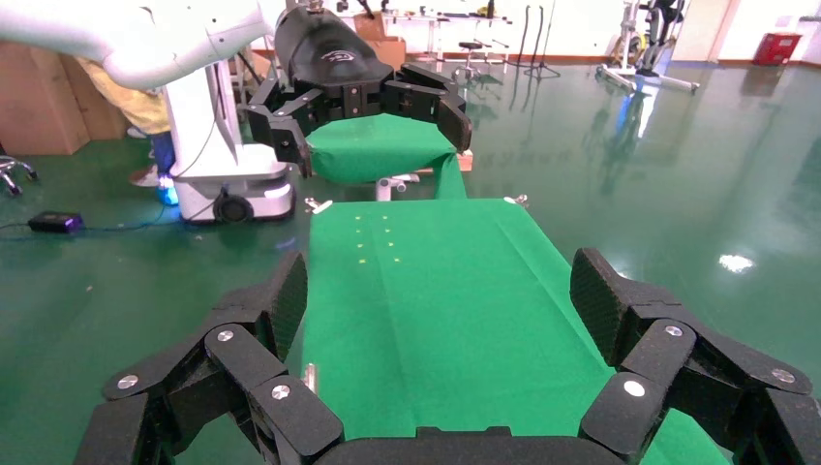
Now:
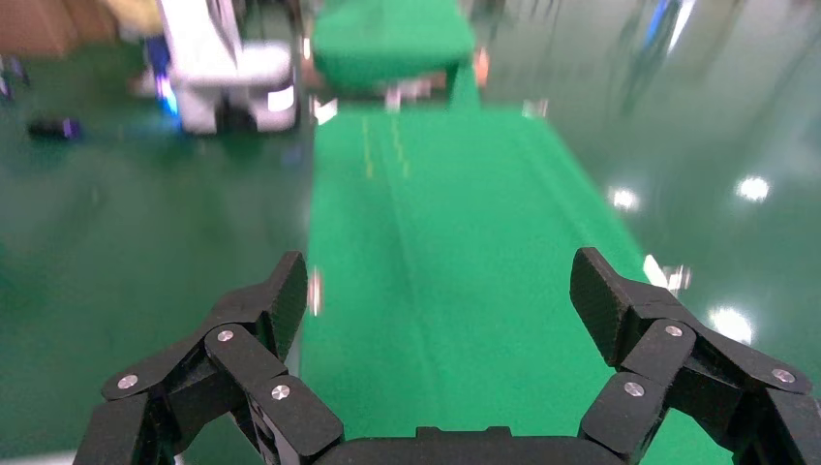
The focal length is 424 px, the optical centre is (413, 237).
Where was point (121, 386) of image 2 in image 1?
on the gripper
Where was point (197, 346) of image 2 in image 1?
on the gripper
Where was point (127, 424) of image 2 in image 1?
on the gripper
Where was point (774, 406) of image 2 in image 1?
on the gripper
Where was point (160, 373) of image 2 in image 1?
on the gripper
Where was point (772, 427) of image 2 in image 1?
on the gripper
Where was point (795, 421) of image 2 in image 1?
on the gripper
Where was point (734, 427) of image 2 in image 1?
on the gripper
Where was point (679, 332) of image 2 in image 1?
on the gripper
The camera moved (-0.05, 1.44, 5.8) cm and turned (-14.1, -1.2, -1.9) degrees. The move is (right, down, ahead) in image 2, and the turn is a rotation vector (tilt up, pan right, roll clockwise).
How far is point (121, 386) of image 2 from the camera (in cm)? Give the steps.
Match in image 1: it moves with the camera, so can't triangulate
Depth by eye ≈ 8.5 cm
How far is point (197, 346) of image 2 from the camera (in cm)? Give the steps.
Match in image 1: it moves with the camera, so can't triangulate
Depth by eye ≈ 9.9 cm
